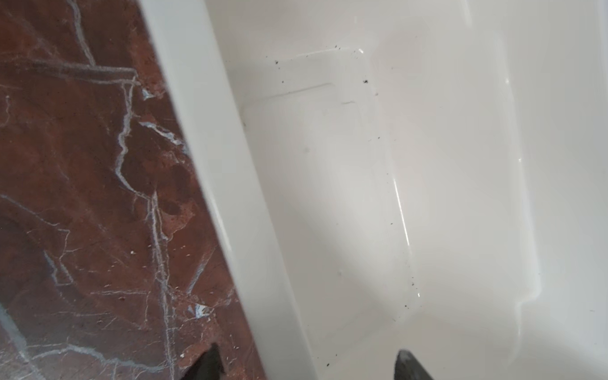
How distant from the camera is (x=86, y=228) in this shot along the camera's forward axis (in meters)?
0.20

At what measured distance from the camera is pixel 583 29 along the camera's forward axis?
17.2 centimetres

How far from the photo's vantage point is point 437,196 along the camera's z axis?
276mm

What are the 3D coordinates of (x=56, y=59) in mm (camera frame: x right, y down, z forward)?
(-157, -77, 194)

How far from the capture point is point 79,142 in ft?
0.65

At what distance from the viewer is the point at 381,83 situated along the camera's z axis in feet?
0.97

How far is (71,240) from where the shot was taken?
0.20m

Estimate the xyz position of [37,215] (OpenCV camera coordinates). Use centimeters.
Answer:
(-16.7, 1.5, 18.9)

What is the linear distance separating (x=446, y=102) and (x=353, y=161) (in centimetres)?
9.3

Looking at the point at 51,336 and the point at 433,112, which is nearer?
the point at 51,336

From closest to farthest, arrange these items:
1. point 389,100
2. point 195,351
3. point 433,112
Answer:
point 195,351, point 433,112, point 389,100

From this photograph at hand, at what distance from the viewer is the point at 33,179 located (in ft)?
0.62

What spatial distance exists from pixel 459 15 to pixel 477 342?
0.794 ft

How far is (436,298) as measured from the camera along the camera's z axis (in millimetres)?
311

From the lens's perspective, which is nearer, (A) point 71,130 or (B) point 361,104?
(A) point 71,130

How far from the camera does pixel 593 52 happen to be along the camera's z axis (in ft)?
0.57

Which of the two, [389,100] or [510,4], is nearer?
[510,4]

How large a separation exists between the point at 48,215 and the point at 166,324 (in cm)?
10.4

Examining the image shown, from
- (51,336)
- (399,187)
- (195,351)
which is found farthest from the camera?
(399,187)

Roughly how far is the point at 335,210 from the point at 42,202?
217 millimetres

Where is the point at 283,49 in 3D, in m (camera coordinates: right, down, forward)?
(-0.017, -0.110, 0.256)

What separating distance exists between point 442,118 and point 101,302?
0.943 ft

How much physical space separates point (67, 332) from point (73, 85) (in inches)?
5.96
